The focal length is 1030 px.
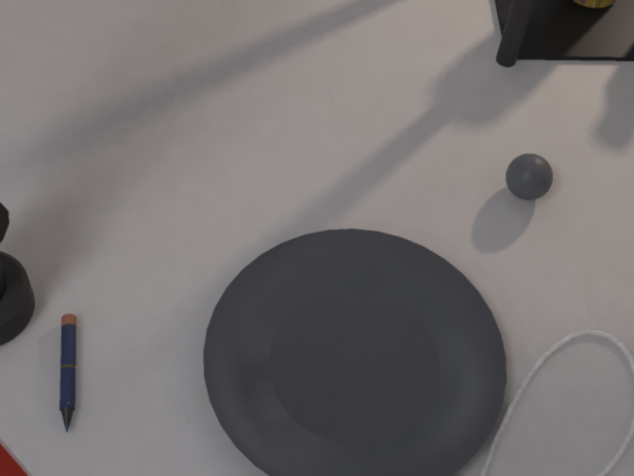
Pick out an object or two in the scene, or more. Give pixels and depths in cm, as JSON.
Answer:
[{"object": "plate", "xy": [354, 359], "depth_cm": 83.5}, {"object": "ball", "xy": [529, 177], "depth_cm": 90.6}, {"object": "marker", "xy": [68, 368], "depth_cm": 80.9}]

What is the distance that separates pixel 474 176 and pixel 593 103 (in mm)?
161

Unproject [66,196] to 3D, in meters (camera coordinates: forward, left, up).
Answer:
(0.912, 0.221, 0.036)

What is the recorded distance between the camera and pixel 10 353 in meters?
0.826

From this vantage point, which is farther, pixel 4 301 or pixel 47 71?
pixel 47 71

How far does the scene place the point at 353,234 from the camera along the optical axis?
2.906ft

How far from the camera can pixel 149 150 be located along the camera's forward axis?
0.946m

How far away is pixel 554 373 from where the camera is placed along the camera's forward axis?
84.2 cm

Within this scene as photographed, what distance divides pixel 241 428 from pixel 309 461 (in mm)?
58

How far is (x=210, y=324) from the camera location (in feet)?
2.722

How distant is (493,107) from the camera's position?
999 mm

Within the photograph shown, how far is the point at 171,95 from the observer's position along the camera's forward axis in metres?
0.983

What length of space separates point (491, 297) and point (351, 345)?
0.133m

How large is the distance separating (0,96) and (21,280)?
0.230 m

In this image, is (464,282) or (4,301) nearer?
(4,301)

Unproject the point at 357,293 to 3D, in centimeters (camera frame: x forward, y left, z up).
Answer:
(87.0, -3.4, -4.7)

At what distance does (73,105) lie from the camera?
97.0 centimetres
